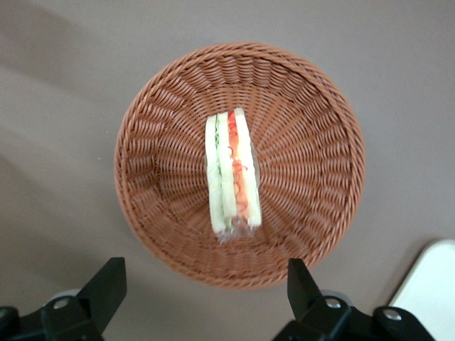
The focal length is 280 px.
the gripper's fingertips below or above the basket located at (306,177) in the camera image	below
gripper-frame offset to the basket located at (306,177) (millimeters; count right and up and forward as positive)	(+114, +14, +203)
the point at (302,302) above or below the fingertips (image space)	below
